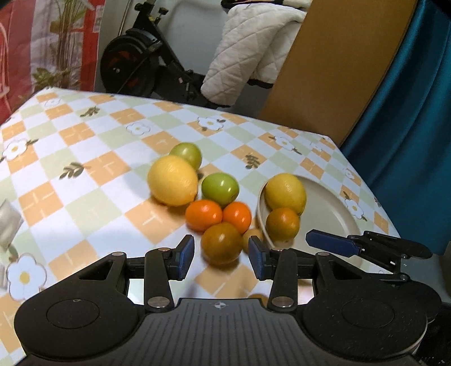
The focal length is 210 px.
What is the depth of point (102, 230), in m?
0.203
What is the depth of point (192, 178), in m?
0.242
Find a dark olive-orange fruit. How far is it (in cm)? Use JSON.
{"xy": [221, 242], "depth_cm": 20.3}
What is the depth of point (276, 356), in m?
0.038
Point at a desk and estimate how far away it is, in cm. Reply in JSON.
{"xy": [84, 180], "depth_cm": 23.6}
